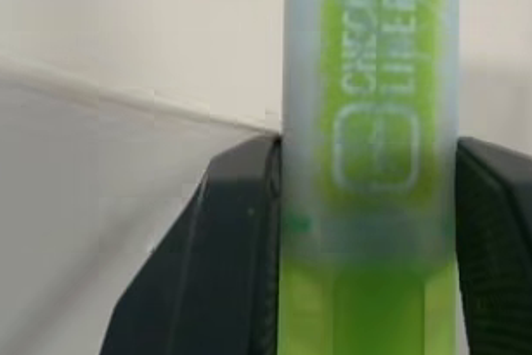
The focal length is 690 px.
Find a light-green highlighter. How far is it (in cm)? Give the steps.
Location: (373, 44)
Edge pixels: (283, 118), (454, 123)
Apparent span = sqrt((454 - 283)^2 + (123 - 118)^2) = 171 px
Physical span ≈ 2.2 cm
Distance = focal length * physical span / apparent span = 690 * 2.2 / 171 = 8.9 cm
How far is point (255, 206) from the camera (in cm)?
7.3
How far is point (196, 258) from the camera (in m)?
0.067
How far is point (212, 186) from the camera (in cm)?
7.6
